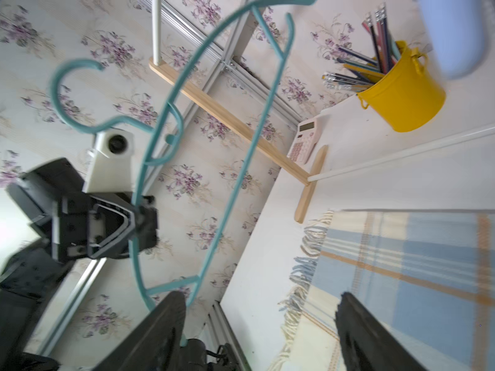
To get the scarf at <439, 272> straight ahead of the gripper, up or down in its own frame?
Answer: Down.
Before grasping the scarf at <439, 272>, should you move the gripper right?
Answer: Yes.
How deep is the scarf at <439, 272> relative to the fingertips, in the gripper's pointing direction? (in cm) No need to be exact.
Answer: 11cm.
